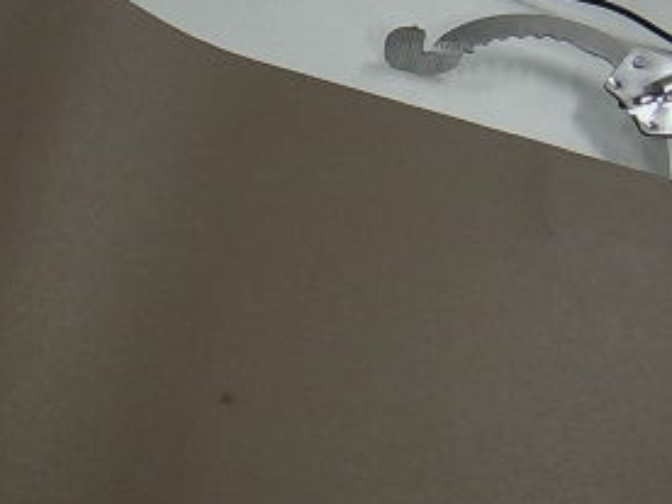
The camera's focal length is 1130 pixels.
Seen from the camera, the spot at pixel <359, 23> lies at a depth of 52.8 centimeters.
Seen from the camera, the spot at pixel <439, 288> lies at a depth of 31.3 centimeters.
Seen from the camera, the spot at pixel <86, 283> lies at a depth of 28.3 centimeters.
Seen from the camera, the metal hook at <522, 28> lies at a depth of 52.9 centimeters.
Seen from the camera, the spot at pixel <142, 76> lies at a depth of 32.8 centimeters.
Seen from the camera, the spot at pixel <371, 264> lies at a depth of 31.1 centimeters.
